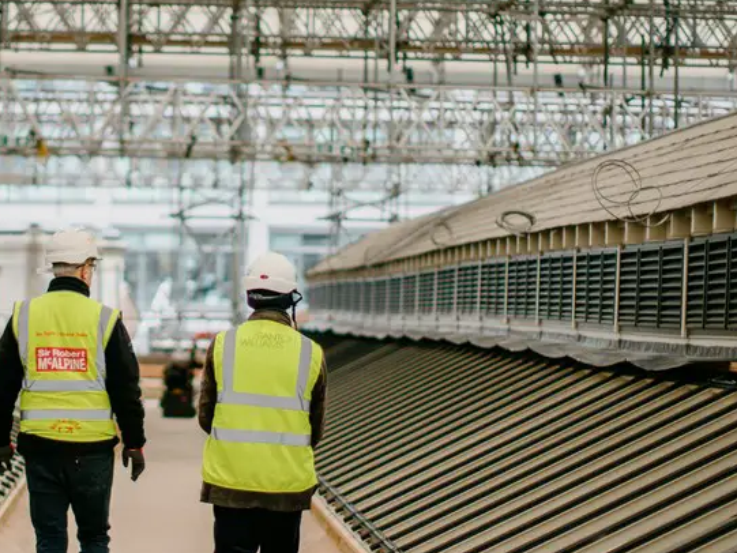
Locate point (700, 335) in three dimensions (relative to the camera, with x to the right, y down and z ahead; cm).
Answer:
(226, 41, 1072)

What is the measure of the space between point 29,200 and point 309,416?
5011cm

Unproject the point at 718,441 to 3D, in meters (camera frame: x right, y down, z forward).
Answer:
(1.77, 0.85, 7.98)

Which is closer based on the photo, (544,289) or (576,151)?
(544,289)

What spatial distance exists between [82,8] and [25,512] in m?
20.1

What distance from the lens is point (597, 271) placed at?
1376 centimetres

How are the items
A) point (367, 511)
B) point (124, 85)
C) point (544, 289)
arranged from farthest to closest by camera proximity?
1. point (124, 85)
2. point (544, 289)
3. point (367, 511)

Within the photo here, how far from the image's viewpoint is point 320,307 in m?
43.0

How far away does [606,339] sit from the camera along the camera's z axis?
13.1 m

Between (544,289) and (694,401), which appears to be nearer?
(694,401)

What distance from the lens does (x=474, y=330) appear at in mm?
20184

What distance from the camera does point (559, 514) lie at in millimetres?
8062

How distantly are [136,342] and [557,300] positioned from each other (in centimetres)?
3279

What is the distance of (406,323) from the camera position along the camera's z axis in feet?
85.2

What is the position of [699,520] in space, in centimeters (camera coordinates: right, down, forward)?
(144, 108, 685)

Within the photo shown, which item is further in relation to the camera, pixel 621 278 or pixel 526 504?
pixel 621 278

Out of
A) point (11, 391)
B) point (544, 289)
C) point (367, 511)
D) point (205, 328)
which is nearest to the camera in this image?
point (11, 391)

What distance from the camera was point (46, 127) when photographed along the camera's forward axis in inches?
1483

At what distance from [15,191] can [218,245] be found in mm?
11147

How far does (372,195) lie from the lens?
55.6 m

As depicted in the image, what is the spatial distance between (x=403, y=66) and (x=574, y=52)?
5.42m

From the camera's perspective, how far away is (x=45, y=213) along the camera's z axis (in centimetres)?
5771

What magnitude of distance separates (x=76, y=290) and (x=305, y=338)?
3.91 feet
